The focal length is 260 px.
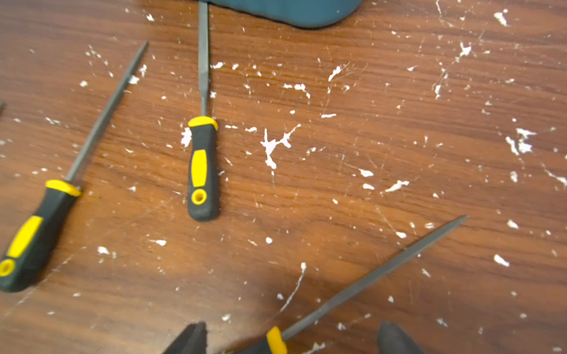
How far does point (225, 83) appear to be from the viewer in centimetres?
19.8

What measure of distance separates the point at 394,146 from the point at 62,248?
21.8 centimetres

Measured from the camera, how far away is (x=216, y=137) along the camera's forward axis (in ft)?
0.594

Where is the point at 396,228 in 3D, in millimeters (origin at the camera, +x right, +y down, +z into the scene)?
(63, 27, 150)

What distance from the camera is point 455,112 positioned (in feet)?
0.569

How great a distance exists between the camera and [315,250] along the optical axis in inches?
5.87

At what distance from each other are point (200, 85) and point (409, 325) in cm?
19.2

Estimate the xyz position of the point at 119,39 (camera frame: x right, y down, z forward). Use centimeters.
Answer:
(-14.1, -11.0, 22.7)

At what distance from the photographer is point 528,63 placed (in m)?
0.182

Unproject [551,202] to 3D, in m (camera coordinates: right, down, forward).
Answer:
(0.145, 0.013, 0.148)

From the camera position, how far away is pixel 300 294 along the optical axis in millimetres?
141

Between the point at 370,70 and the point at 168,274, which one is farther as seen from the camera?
the point at 370,70

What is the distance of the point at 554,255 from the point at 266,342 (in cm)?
15.3

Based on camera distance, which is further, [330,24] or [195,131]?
[330,24]

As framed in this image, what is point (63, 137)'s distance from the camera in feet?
0.637

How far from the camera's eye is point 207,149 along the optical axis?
6.51 inches

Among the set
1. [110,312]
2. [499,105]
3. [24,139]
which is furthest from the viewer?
[24,139]

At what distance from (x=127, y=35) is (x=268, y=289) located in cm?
22.9

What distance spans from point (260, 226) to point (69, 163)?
0.148m

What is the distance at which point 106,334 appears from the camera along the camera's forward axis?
14.1 centimetres

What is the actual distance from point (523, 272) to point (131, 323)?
20.9 centimetres

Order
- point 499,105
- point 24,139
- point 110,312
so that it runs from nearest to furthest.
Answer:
1. point 110,312
2. point 499,105
3. point 24,139
